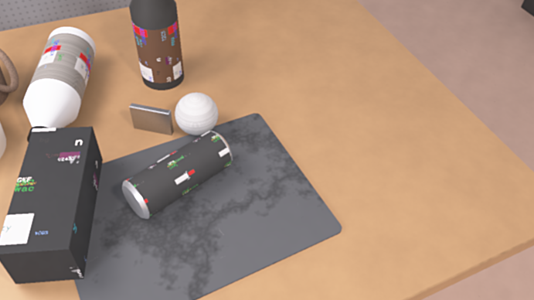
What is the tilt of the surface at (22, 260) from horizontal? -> Around 90 deg.
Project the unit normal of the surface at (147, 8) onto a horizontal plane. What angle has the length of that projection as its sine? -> Around 62 deg.
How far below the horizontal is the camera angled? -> Around 48 deg.
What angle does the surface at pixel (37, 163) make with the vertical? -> Around 90 deg.
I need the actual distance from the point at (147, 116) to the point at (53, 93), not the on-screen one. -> Around 12.2 centimeters.
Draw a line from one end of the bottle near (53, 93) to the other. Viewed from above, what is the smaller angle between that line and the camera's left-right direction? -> Around 87 deg.
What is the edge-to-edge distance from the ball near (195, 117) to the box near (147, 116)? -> Around 0.5 centimeters.
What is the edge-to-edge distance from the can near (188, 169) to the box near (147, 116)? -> Around 5.7 centimeters.
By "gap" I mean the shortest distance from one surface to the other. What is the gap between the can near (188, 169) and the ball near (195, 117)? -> Around 1.6 centimeters.
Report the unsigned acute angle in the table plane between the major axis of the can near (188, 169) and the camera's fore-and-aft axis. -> Around 45 deg.
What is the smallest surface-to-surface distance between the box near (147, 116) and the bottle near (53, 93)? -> Around 7.2 centimeters.
